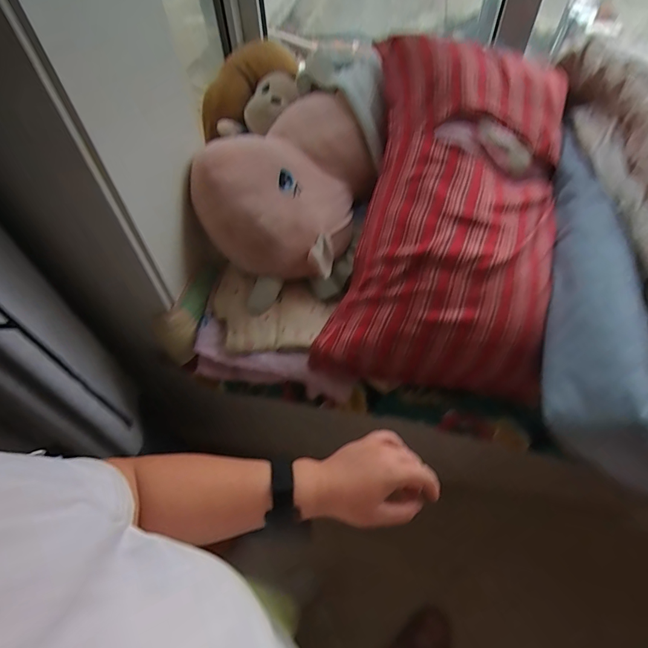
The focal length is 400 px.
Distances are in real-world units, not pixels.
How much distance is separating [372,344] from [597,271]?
341 mm

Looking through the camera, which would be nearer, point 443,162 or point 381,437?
point 381,437

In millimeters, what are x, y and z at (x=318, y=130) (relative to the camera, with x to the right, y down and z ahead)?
(-11, -356, 736)

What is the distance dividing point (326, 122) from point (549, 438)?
0.681 m

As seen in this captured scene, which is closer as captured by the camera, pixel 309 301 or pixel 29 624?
pixel 29 624

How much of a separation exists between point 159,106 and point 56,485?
412mm

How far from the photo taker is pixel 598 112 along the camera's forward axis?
0.762 metres

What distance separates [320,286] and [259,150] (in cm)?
25.7

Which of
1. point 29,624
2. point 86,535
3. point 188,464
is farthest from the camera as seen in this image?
point 188,464

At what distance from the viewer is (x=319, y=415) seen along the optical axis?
0.762 meters

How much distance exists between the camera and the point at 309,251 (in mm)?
685

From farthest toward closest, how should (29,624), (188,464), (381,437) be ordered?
(381,437) > (188,464) > (29,624)

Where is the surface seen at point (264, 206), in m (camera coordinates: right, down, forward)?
(-0.099, -0.195, 0.661)

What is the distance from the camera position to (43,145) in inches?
15.28

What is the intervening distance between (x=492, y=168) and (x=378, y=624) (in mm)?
1219

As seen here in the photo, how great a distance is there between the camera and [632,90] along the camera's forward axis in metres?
0.670

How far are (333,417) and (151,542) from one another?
526mm

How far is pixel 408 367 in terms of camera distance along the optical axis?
2.164 ft

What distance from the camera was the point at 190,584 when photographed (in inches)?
9.74

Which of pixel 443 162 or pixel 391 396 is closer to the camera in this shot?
pixel 443 162

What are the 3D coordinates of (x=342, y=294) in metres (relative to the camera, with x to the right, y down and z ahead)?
(0.034, -0.055, 0.744)

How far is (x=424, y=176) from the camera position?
25.85 inches

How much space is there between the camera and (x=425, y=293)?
2.009ft
